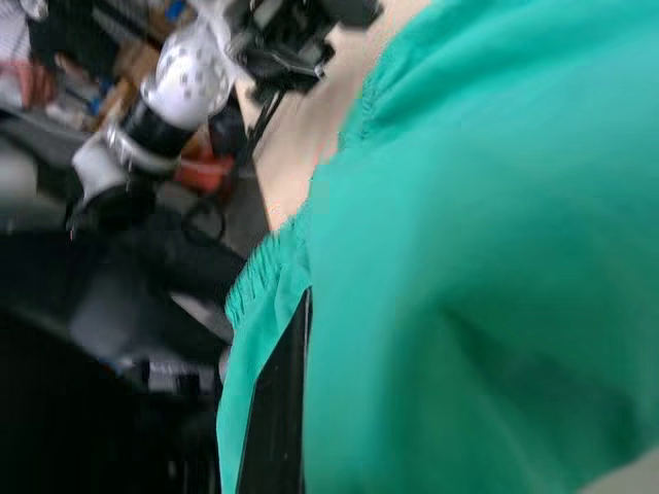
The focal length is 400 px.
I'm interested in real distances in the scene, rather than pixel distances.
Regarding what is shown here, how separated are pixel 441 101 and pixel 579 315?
0.09 m

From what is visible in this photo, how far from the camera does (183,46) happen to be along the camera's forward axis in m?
0.30

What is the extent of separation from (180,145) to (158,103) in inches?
1.76

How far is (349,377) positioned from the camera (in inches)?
3.48

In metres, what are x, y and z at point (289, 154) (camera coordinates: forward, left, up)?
(0.360, 0.036, 0.079)

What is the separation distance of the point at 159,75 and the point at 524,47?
277mm

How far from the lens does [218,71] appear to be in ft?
1.02

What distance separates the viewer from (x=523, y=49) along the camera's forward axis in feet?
0.50

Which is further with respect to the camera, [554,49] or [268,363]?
[554,49]

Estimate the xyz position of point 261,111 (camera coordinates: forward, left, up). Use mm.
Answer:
(409, 70, 134)

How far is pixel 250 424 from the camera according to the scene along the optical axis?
0.245 feet

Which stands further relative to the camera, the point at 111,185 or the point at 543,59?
the point at 111,185

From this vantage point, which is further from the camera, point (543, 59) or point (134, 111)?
point (134, 111)

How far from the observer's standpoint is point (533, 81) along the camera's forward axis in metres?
0.15

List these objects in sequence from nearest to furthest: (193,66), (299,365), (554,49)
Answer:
1. (299,365)
2. (554,49)
3. (193,66)

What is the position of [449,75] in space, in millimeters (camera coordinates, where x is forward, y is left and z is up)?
(155, -46, 65)

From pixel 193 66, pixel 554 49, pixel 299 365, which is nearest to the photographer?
pixel 299 365

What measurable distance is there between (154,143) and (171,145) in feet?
0.04

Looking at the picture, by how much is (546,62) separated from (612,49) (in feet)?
0.07

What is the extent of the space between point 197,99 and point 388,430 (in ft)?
1.01

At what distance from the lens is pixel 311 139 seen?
34.5cm

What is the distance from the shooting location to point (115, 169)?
1.169 feet

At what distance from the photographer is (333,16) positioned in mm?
267
